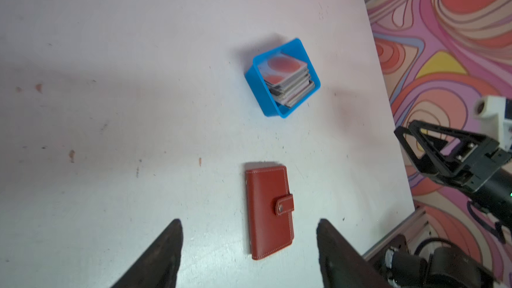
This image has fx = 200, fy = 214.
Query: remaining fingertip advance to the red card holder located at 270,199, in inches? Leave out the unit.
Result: 5.4
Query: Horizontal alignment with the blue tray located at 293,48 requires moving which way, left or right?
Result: right
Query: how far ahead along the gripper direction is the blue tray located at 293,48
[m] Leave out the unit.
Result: 0.309
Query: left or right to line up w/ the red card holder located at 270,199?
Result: right
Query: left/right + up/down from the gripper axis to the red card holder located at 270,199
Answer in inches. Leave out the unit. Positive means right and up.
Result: [1.2, -5.0]
